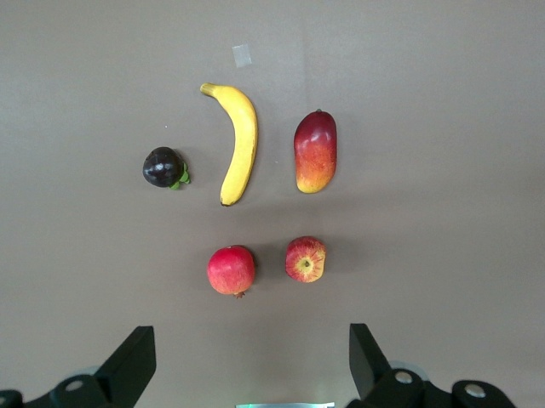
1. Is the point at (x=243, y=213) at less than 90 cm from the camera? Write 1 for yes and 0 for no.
1
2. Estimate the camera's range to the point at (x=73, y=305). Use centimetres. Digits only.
62.7
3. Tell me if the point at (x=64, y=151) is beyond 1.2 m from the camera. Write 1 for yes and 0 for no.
0
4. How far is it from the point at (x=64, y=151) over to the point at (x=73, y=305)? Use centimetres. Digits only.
29.4
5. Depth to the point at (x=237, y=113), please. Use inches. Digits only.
19.1
